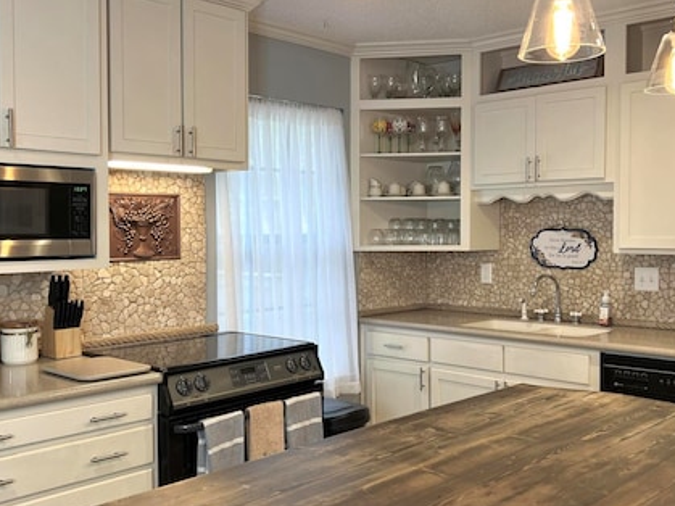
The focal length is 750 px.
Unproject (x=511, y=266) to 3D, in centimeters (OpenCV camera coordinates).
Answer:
(104, 8, 446)

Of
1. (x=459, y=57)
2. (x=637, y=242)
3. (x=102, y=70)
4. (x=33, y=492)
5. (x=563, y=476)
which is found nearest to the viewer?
(x=563, y=476)

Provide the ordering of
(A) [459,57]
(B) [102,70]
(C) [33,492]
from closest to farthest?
(C) [33,492], (B) [102,70], (A) [459,57]

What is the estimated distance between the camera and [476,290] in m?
4.64

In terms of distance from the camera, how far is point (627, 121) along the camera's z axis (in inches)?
141

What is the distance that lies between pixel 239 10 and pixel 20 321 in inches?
64.7

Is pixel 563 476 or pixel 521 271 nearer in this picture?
pixel 563 476

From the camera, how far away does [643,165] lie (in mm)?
3518

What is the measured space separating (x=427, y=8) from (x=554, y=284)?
1.71 meters

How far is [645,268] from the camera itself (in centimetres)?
389

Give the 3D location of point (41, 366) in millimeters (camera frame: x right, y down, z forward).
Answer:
(-1112, 426, 2824)

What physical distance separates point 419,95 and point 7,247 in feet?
8.43

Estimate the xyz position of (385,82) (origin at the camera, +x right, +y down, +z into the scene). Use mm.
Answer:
(286, -1002, 4413)

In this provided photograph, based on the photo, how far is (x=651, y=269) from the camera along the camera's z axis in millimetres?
3860

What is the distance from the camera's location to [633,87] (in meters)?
3.55

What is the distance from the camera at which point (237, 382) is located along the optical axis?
2985mm

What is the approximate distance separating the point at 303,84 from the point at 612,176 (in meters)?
1.67

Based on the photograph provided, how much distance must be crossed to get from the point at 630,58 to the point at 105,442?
9.71 ft

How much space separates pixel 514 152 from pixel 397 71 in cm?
95

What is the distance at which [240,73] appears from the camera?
3422 mm

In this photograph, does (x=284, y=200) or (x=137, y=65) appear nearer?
(x=137, y=65)

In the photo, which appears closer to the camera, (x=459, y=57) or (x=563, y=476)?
(x=563, y=476)

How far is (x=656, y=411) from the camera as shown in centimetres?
212
